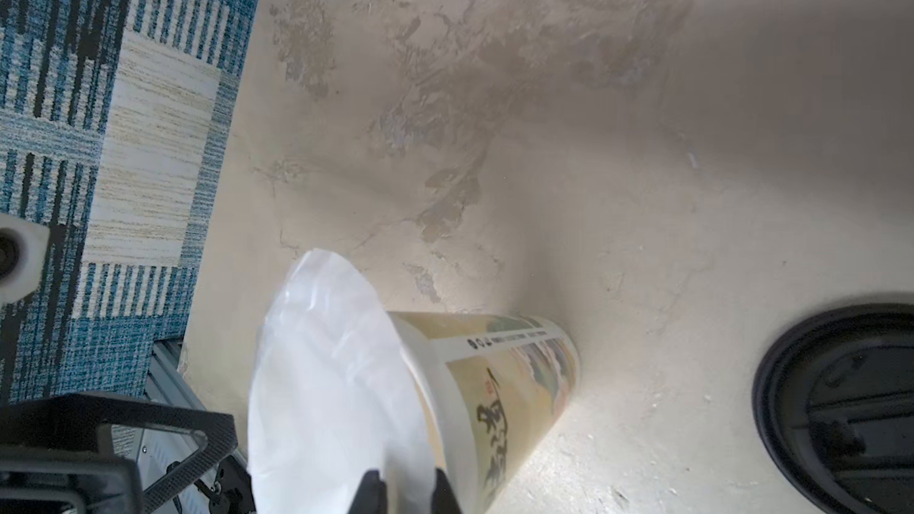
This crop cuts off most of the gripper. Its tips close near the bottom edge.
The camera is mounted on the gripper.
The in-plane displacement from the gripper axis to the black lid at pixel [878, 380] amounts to 18.9cm to the right and 2.5cm down.
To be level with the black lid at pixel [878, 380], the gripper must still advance 6.7cm.
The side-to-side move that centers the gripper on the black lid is 18.9cm to the right.
